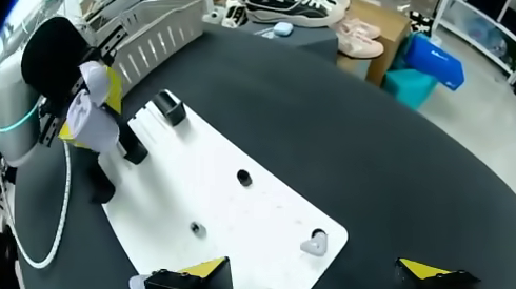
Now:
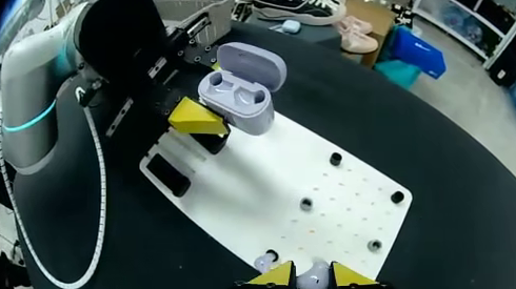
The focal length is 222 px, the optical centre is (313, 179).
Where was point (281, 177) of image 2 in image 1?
[185, 193]
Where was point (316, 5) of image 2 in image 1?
[309, 6]
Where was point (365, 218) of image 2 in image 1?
[267, 256]
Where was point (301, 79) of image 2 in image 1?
[246, 82]
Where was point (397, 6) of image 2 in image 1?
[415, 13]
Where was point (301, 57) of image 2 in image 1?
[257, 58]
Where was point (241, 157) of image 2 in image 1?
[157, 168]
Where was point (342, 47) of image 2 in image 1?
[342, 51]
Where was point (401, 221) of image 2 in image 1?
[322, 269]
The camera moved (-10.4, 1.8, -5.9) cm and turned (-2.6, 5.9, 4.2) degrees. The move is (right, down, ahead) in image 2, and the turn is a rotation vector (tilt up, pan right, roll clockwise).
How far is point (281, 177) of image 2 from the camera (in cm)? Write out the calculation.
In image 1: (185, 193)
Lens distortion: too large to triangulate
Depth by eye ≈ 23.0 cm
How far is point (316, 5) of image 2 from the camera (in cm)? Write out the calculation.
In image 1: (309, 6)
Lens distortion: too large to triangulate
Depth by eye ≈ 51.4 cm
